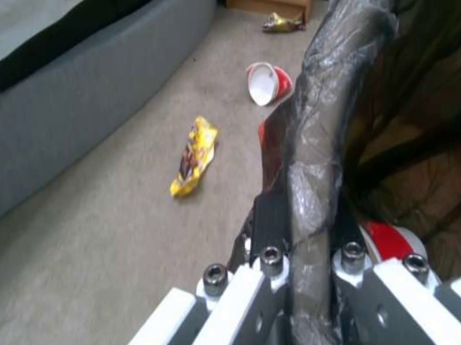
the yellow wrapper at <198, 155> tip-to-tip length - 17.5 cm
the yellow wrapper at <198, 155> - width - 6.2 cm
